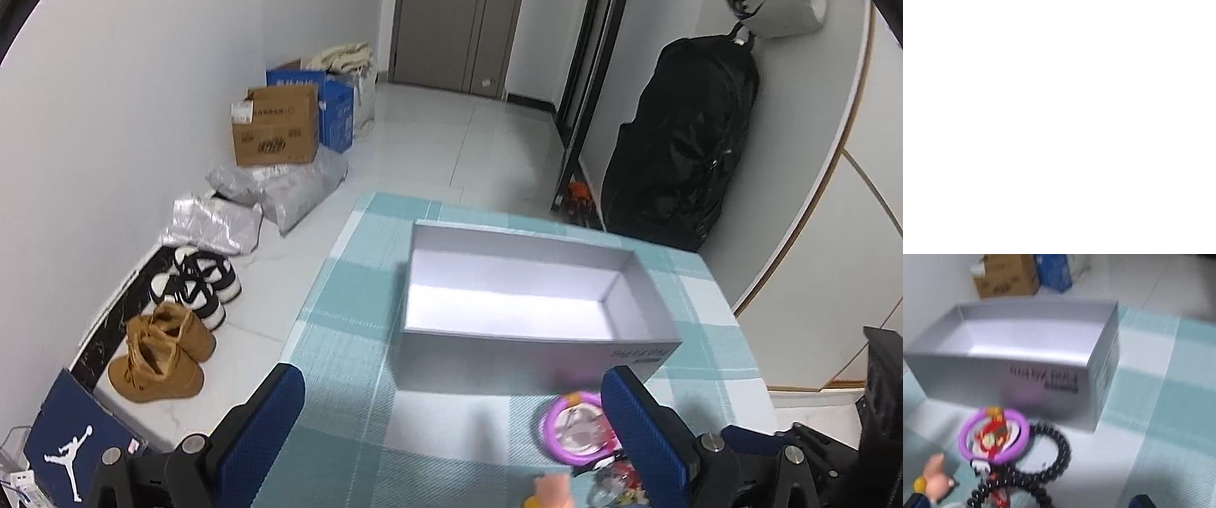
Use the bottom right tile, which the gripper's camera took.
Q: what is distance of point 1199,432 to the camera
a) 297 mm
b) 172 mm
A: b
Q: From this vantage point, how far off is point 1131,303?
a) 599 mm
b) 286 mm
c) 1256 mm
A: c
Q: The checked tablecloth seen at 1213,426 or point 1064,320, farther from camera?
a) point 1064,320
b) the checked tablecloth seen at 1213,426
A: a
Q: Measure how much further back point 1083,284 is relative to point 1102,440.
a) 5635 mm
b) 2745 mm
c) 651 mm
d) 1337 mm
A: d
